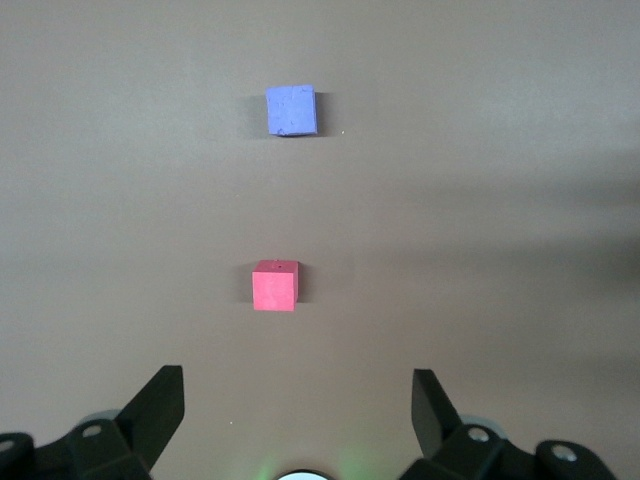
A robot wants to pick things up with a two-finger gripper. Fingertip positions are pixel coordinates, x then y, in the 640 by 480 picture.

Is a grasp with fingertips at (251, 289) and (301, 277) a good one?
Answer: Yes

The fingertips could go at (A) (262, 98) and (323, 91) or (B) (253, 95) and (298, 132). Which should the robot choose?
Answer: A

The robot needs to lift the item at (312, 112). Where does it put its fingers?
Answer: [[263, 113], [323, 111]]

